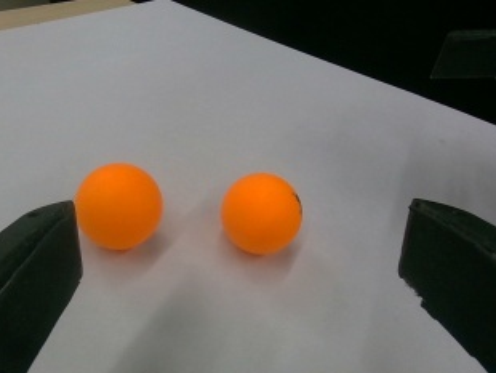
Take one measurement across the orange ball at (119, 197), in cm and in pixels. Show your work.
True size ≈ 3.8 cm
Endpoints: (119, 164), (119, 248)
Size in pixels = 248 − 164 = 84 px
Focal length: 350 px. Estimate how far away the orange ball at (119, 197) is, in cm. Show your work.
Distance from the camera = focal length × true size ÷ size in pixels = 350 × 3.8 ÷ 84 = 15.8 cm
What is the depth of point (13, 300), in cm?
6.2
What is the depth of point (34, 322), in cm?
6.8
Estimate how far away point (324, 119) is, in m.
0.299
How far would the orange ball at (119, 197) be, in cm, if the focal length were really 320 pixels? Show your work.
Distance from the camera = focal length × true size ÷ size in pixels = 320 × 3.8 ÷ 84 = 14.5 cm
